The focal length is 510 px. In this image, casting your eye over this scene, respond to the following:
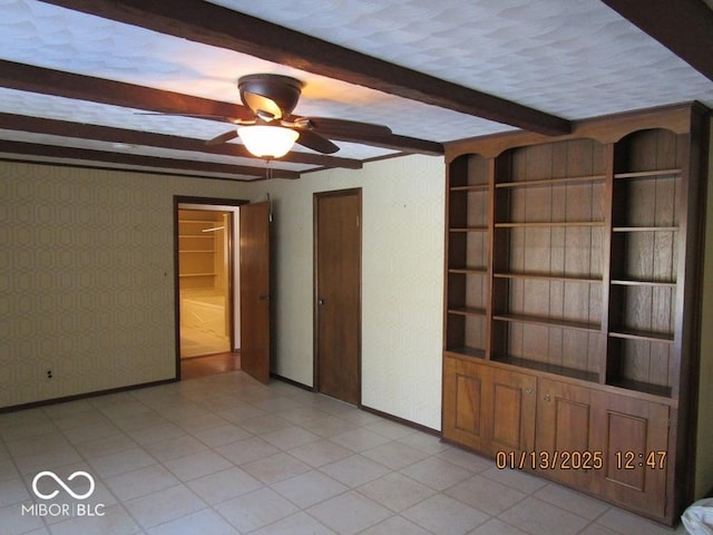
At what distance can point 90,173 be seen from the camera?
5.13 meters

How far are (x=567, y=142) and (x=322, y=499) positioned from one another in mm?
2857

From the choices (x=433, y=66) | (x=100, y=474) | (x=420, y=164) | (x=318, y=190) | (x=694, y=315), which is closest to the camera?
(x=433, y=66)

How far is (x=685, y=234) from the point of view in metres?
2.78

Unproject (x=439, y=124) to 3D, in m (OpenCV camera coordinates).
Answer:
(0.54, -0.93, 3.28)

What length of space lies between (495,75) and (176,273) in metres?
4.54

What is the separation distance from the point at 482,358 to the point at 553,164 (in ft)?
4.88

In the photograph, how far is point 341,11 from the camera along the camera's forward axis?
1.64 m

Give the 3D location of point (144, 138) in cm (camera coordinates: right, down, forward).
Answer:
(-148, -90, 352)

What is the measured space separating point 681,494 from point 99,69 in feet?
12.4

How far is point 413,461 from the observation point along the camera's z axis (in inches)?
146

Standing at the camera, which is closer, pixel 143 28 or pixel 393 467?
pixel 143 28

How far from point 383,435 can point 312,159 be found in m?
2.41

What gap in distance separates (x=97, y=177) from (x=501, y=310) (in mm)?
4180

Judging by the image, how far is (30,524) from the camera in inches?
113

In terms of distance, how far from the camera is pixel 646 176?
10.0 feet

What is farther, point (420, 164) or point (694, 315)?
point (420, 164)

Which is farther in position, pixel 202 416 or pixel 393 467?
pixel 202 416

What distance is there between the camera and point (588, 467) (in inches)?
126

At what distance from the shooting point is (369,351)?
4.82 metres

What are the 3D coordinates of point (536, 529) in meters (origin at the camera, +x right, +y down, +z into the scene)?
(1.01, 1.48, 2.85)

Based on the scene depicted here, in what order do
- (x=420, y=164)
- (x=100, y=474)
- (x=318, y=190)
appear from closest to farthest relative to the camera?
1. (x=100, y=474)
2. (x=420, y=164)
3. (x=318, y=190)

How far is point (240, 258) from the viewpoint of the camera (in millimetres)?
6426
